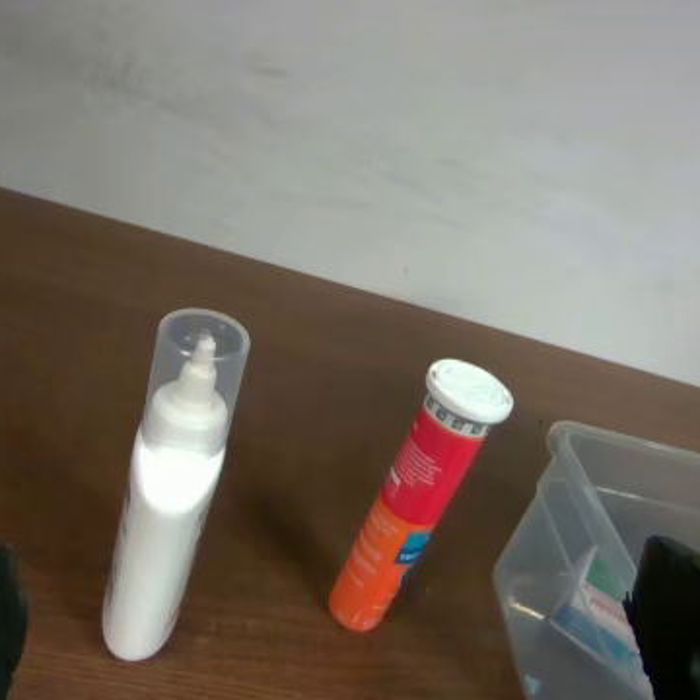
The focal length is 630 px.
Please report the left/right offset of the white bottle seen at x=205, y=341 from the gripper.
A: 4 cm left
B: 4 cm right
A

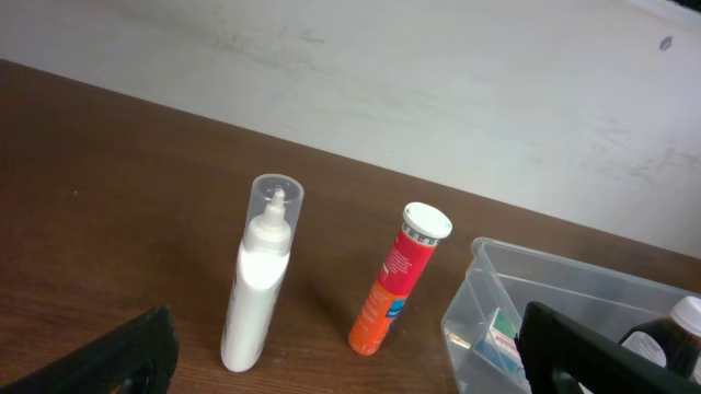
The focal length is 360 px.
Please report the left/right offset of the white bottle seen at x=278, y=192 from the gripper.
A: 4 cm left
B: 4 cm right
A

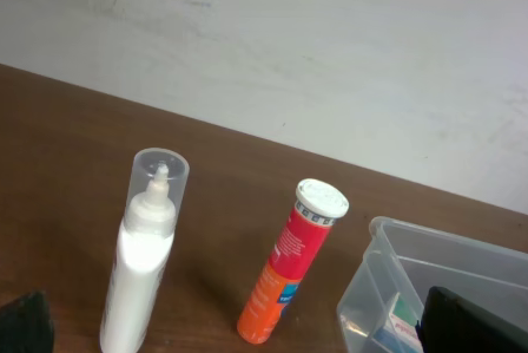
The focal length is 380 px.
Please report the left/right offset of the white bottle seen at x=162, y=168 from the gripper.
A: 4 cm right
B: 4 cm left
B

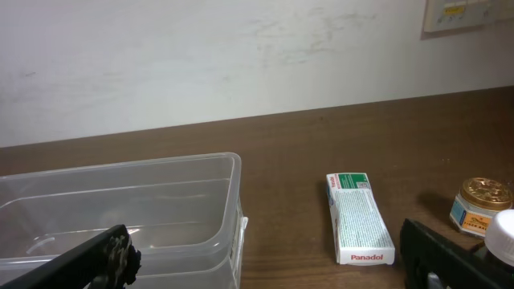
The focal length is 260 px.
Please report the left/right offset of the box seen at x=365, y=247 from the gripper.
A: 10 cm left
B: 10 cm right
B

